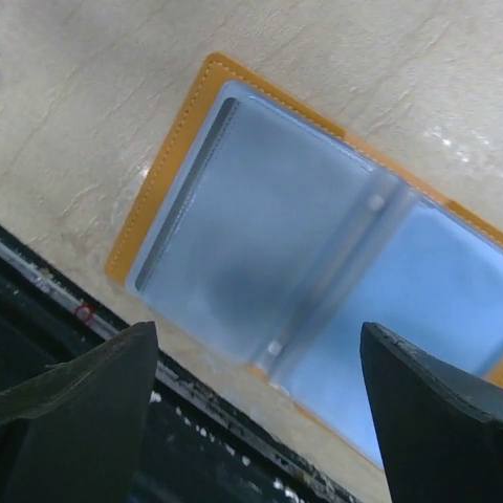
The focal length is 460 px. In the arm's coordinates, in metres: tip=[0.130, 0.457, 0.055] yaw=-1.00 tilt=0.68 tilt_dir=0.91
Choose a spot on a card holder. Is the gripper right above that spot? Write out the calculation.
Card holder: pixel (290, 241)
Where the gripper would land: (279, 311)
Offset right in the picture ≈ 0.005 m
Offset up in the picture ≈ 0.028 m
Picture right, in the arm's axes = (cos(yaw), sin(yaw)) = (cos(-1.00), sin(-1.00)) = (0.540, -0.841)
Picture up, in the arm's axes = (-sin(yaw), cos(yaw)) = (0.841, 0.540)
Move = offset right × picture right + offset up × picture up = 0.005 × (0.540, -0.841) + 0.028 × (0.841, 0.540) = (0.026, 0.011) m
Target = tip + move = (0.130, 0.457) + (0.026, 0.011) = (0.156, 0.468) m
Distance to move = √(0.026² + 0.011²) = 0.028 m
Lined up (within 0.02 m)? 0.028 ≥ 0.02, so no
